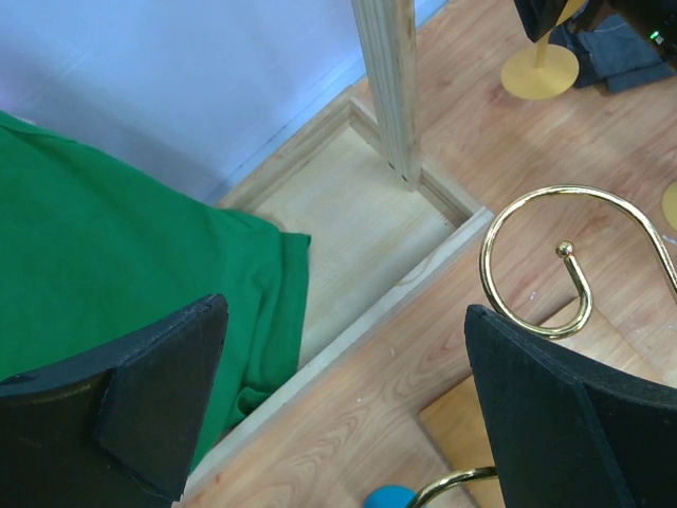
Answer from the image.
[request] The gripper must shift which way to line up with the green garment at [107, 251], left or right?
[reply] left
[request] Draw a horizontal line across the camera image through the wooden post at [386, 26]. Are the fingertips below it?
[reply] Yes.
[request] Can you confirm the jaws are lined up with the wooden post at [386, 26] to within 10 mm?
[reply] no
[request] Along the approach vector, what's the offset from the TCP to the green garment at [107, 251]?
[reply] Around 127 mm to go.
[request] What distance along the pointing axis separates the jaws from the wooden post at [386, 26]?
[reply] It's 200 mm.
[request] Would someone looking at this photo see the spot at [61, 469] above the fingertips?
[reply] No.
